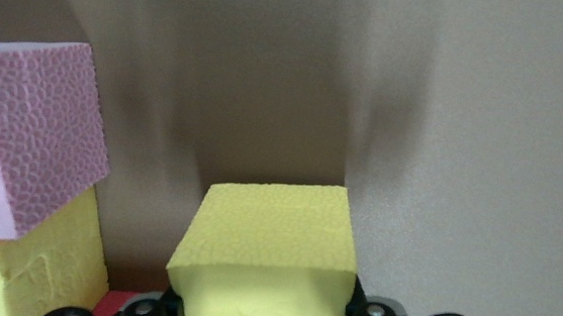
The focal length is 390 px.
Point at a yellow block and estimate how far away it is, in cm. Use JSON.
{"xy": [263, 265], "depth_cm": 11.5}
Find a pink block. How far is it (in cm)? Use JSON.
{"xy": [37, 150], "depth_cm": 13.6}
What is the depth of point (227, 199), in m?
0.155
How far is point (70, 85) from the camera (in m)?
0.153
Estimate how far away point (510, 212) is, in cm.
17.3
